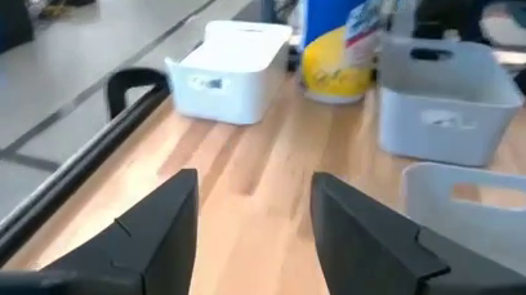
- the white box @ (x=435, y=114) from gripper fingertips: 0.413 metres
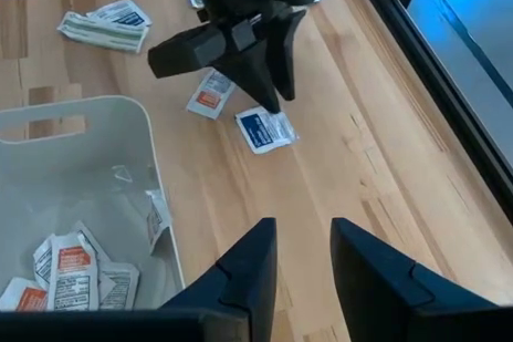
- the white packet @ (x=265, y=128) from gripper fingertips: 0.250 metres
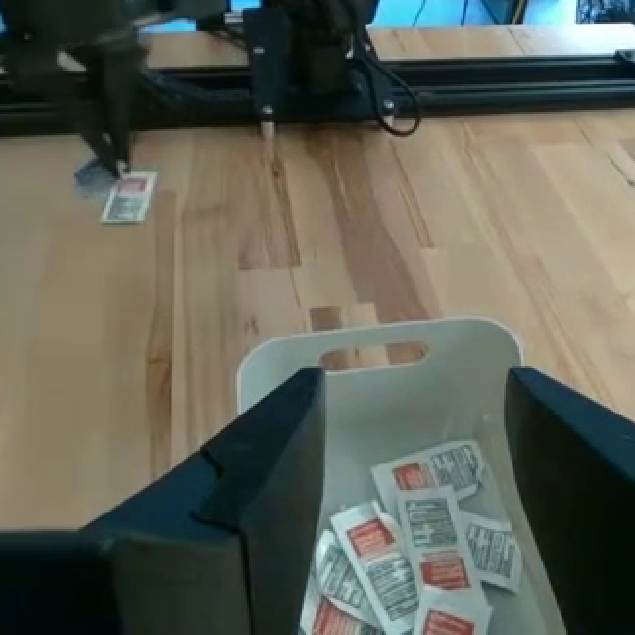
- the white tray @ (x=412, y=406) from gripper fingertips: 0.251 metres
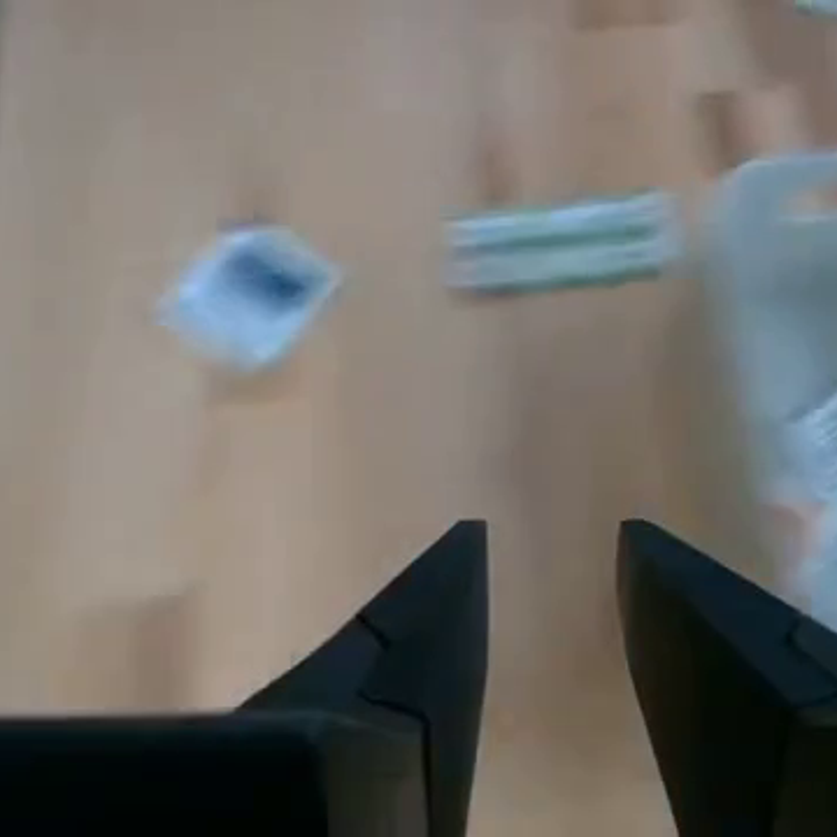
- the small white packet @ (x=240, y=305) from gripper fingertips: 0.223 metres
